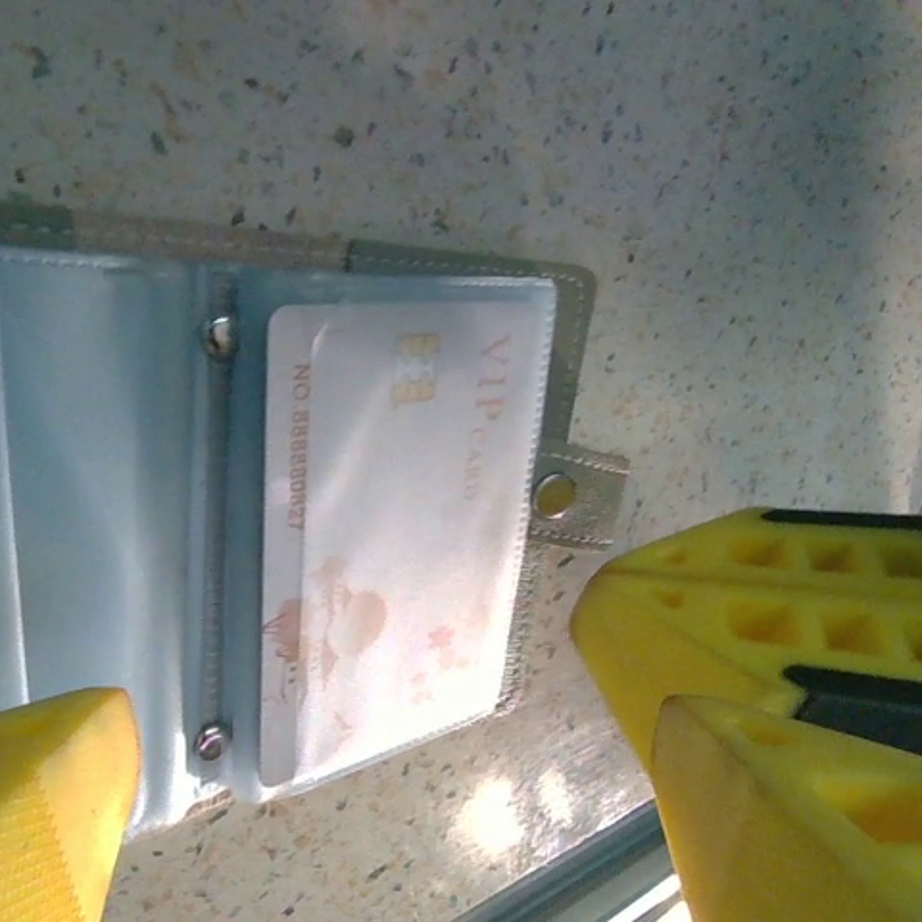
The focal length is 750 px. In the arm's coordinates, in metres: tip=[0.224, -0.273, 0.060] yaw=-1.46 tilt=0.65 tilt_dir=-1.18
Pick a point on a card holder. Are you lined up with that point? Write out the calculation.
Card holder: at (18, 460)
Going straight down, the gripper lands at: (260, 615)
Error right in the picture ≈ -0.032 m
Error up in the picture ≈ 0.031 m
Picture right, in the arm's axes = (cos(yaw), sin(yaw)) = (cos(-1.46), sin(-1.46)) = (0.111, -0.994)
Picture up, in the arm's axes = (-sin(yaw), cos(yaw)) = (0.994, 0.111)
Move = error right × picture right + error up × picture up = -0.032 × (0.111, -0.994) + 0.031 × (0.994, 0.111) = (0.027, 0.035) m
New position = tip + move = (0.224, -0.273) + (0.027, 0.035) = (0.251, -0.238) m
Length of the move = √(0.027² + 0.035²) = 0.044 m
Lined up (within 0.02 m)? 0.044 ≥ 0.02, so no
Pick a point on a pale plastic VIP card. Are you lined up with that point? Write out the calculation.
Pale plastic VIP card: at (423, 402)
Going straight down, the gripper lands at: (260, 615)
Error right in the picture ≈ 0.032 m
Error up in the picture ≈ 0.031 m
Picture right, in the arm's axes = (cos(yaw), sin(yaw)) = (cos(-1.46), sin(-1.46)) = (0.111, -0.994)
Picture up, in the arm's axes = (-sin(yaw), cos(yaw)) = (0.994, 0.111)
Move = error right × picture right + error up × picture up = 0.032 × (0.111, -0.994) + 0.031 × (0.994, 0.111) = (0.034, -0.028) m
New position = tip + move = (0.224, -0.273) + (0.034, -0.028) = (0.258, -0.301) m
Length of the move = √(0.034² + (-0.028)²) = 0.044 m
Lined up (within 0.02 m)? 0.044 ≥ 0.02, so no
